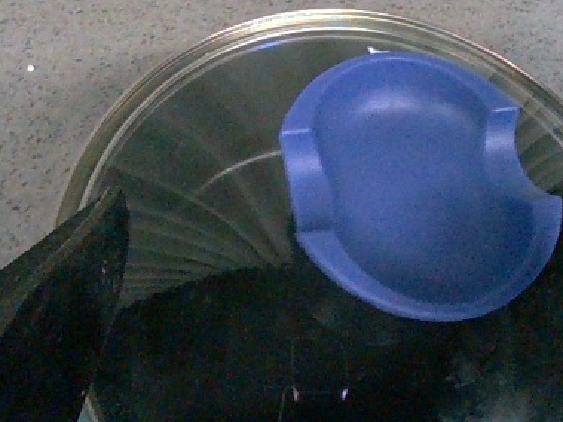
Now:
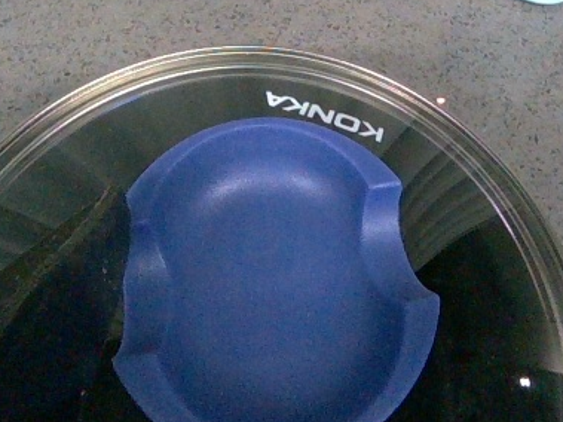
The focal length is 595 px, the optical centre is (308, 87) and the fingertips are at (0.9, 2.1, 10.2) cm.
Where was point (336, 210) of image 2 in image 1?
[460, 129]
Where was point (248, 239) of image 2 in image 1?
[388, 150]
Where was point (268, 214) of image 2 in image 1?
[403, 131]
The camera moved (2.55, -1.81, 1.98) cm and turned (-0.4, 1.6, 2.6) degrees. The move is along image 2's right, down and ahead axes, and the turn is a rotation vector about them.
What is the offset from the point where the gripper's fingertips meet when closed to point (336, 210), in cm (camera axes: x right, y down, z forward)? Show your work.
In image 1: (460, 129)
Lens distortion: small
With the camera's turn undone = (460, 129) rotated by (0.4, -1.6, -2.6) degrees = (444, 118)
Parallax in x = 444 - 336 = 108 px
Pixels from centre = 444 - 308 = 136 px
Depth = (focal length * move right - pixels from centre * move ahead) / parallax = (595 * 2.55 - 136 * 1.98) / 108 = (1517.25 - 269.28) / 108 = 1247.97 / 108 = 11.6 cm
Right of the camera = (x - centre x) * depth / focal length = (336 - 308) * 11.6 / 595 = 0.5 cm
Down from the camera = (y - centre y) * depth / focal length = (210 - 87) * 11.6 / 595 = 2.4 cm
Offset = (right, down, depth) - fingertips = (0.5, 2.4, 11.6) - (0.9, 2.1, 10.2) = (-0.4, 0.3, 1.4) cm
Between the fingers? maybe
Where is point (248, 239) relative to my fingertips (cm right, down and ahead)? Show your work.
In image 1: (388, 150)
Lens distortion: small
With the camera's turn undone = (388, 150) rotated by (0.4, -1.6, -2.6) degrees = (374, 142)
Parallax in x = 374 - 248 = 126 px
Pixels from centre = 374 - 308 = 66 px
Depth = (focal length * move right - pixels from centre * move ahead) / parallax = (595 * 2.55 - 66 * 1.98) / 126 = (1517.25 - 130.68) / 126 = 1386.57 / 126 = 11.0 cm
Right of the camera = (x - centre x) * depth / focal length = (248 - 308) * 11.0 / 595 = -1.1 cm
Down from the camera = (y - centre y) * depth / focal length = (239 - 87) * 11.0 / 595 = 2.8 cm
Offset = (right, down, depth) - fingertips = (-1.1, 2.8, 11.0) - (0.9, 2.1, 10.2) = (-2.0, 0.7, 0.8) cm
Between the fingers? maybe
